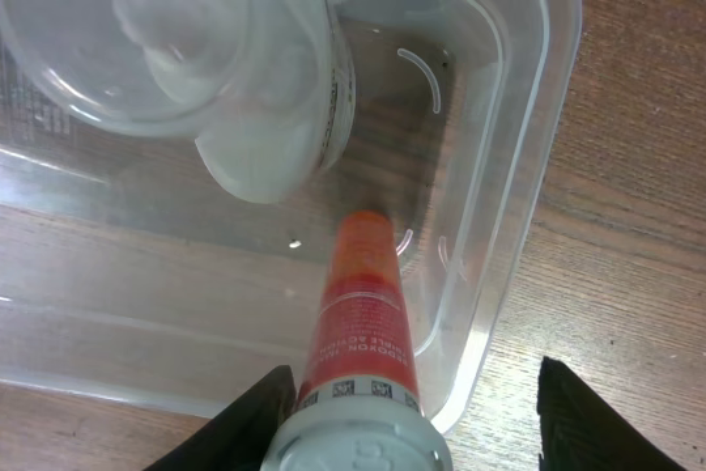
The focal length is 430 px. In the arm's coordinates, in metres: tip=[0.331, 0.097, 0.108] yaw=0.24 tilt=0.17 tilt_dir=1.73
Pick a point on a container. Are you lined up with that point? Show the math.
Container: pixel (156, 276)
Spot straight below the gripper: (399, 389)
Gap right in the picture: about -0.124 m
Gap up in the picture: about -0.018 m, after correcting for the viewing angle (in raw pixels, the point is above the landing spot)
Picture right, in the arm's axes = (cos(yaw), sin(yaw)) = (cos(0.24), sin(0.24)) = (0.971, 0.238)
Picture up, in the arm's axes = (-sin(yaw), cos(yaw)) = (-0.238, 0.971)
Move = gap right * picture right + gap up * picture up = -0.124 * (0.971, 0.238) + (-0.018) * (-0.238, 0.971) = (-0.116, -0.047) m
New position = tip + move = (0.331, 0.097) + (-0.116, -0.047) = (0.215, 0.050) m
Distance to move = sqrt((-0.116)^2 + (-0.047)^2) = 0.125 m
Lined up (within 0.02 m)? 0.125 >= 0.02, so no
